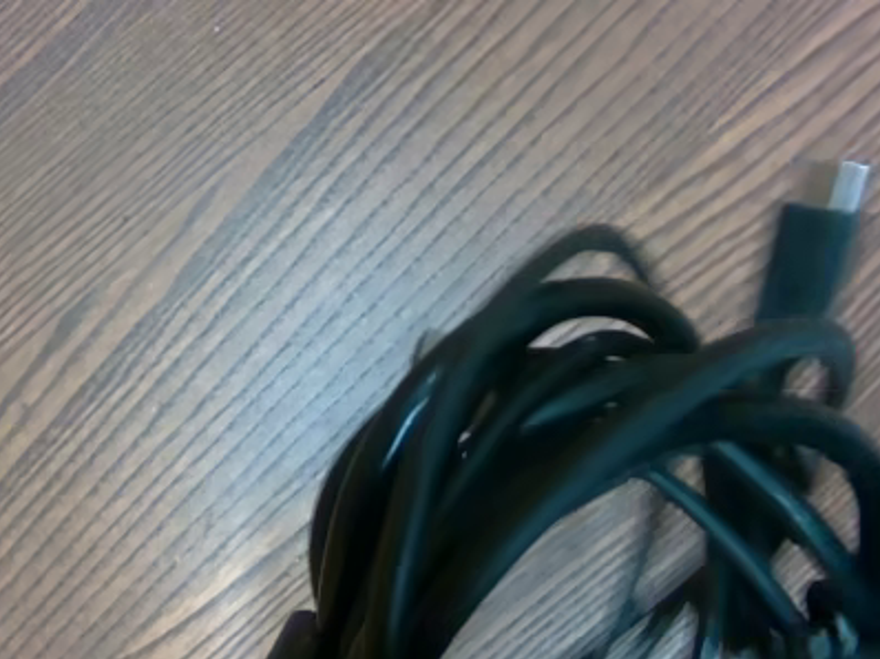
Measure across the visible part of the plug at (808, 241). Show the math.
Actual size ≈ 3.1 cm
Edge pixels: (775, 234), (852, 252)
Size in pixels = √((852 - 775)² + (252 - 234)²) = 79 px
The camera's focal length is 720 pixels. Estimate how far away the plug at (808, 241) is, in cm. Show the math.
Depth = focal length · actual size / size in pixels = 720 · 3.1 / 79 = 28.3 cm
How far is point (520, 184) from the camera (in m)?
0.29
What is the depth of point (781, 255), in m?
0.28
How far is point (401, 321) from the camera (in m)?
0.29
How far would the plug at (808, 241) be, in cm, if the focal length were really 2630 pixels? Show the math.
Depth = focal length · actual size / size in pixels = 2630 · 3.1 / 79 = 103.2 cm
